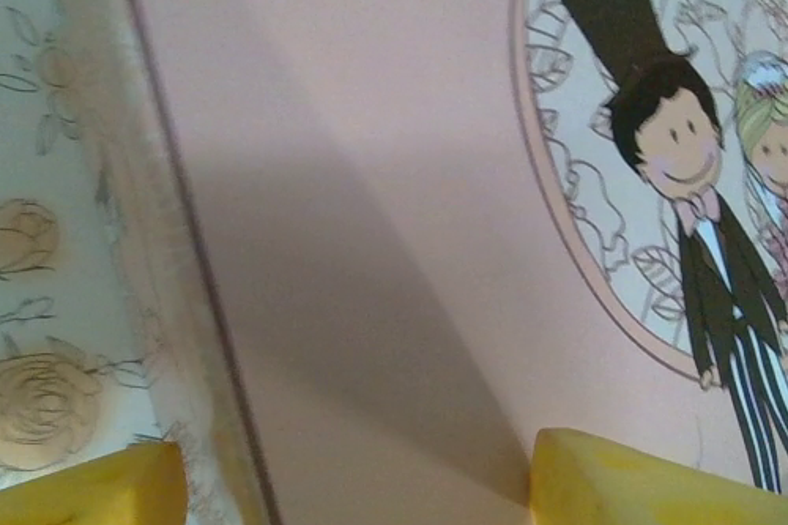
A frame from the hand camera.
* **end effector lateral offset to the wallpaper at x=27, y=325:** left by 0.076 meters
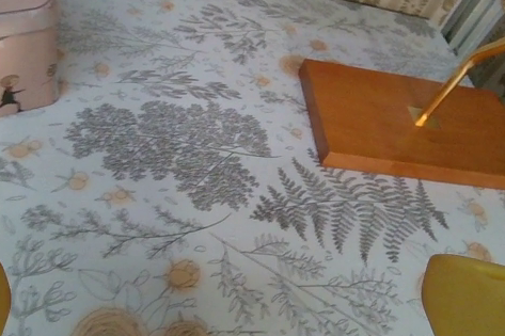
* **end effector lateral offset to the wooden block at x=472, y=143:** right by 0.233 meters
